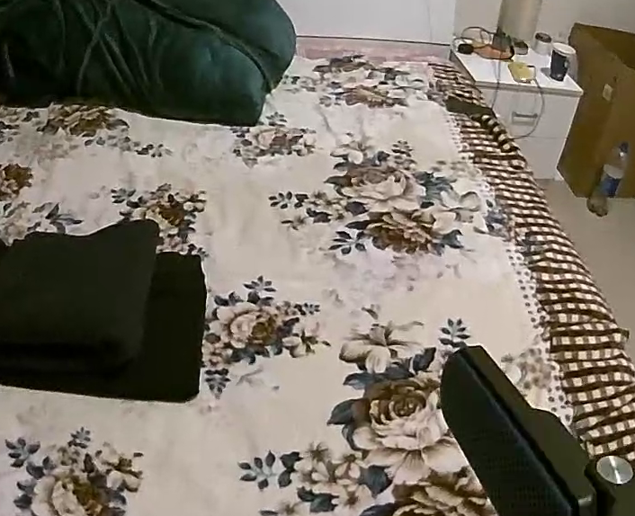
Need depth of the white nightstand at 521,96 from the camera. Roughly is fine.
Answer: 2.0 metres
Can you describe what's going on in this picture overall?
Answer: A bed with a flowered cover and a checked edge fills most of the view, with a dark green bundle and some black fabric lying on it. In the far corner are a white nightstand holding small items and cables, a brown cardboard box and a plastic bottle on the floor. A black device with a round silver part pokes in at the lower right.
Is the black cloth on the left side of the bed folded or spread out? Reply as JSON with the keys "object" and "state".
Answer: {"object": "black cloth", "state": "folded"}
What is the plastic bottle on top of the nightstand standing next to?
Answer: The bottle is on the floor, beside the cardboard box.
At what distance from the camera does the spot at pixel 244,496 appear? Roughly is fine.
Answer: 0.8 metres
